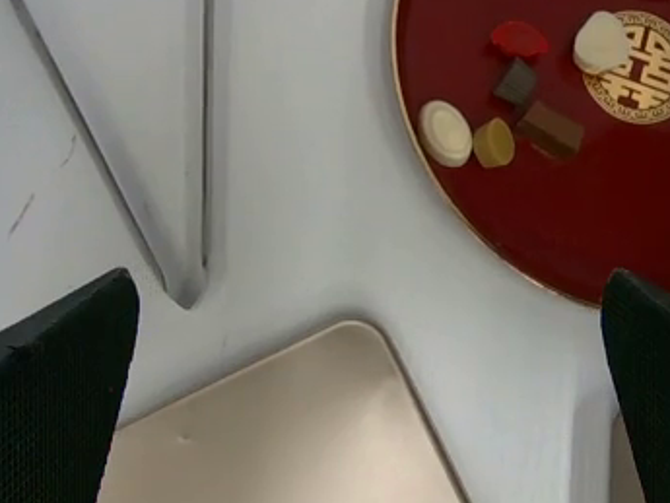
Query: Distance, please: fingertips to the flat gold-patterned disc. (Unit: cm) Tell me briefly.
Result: Roughly 35.3 centimetres.
